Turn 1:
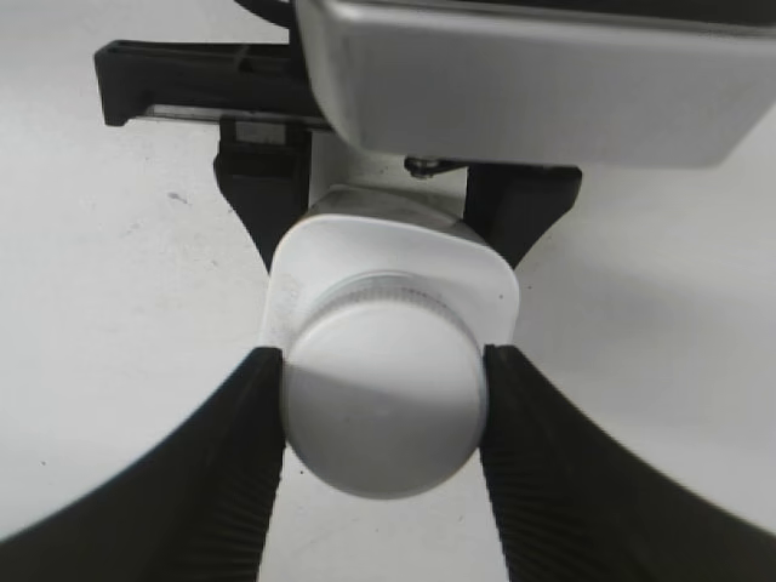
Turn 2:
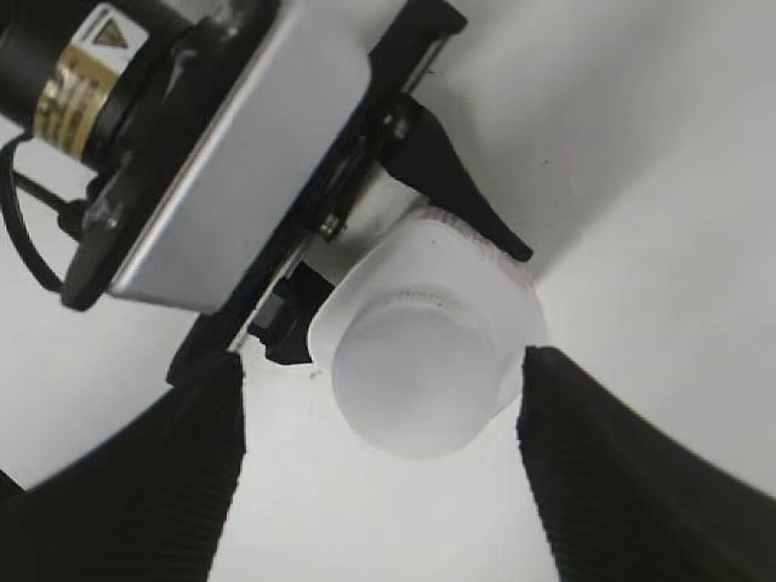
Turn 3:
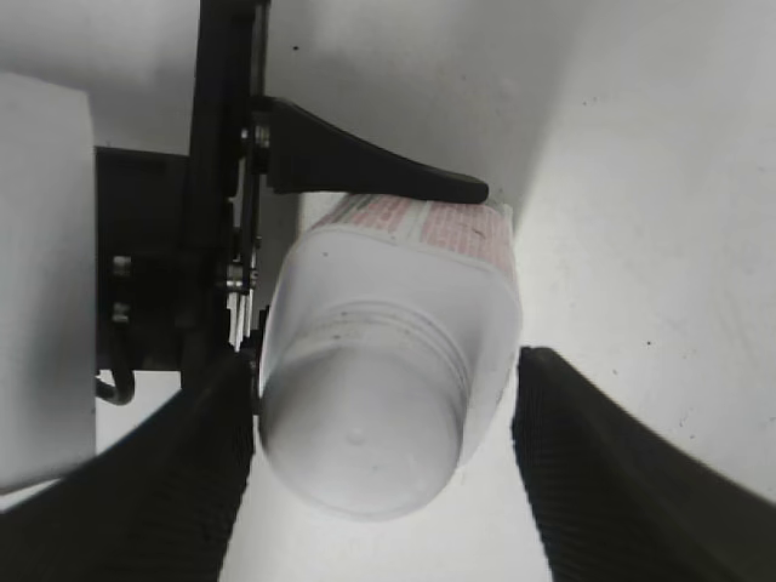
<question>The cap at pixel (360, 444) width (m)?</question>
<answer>0.038 metres</answer>
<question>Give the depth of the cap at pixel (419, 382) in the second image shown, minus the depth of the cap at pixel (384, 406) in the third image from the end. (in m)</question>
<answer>0.028 metres</answer>
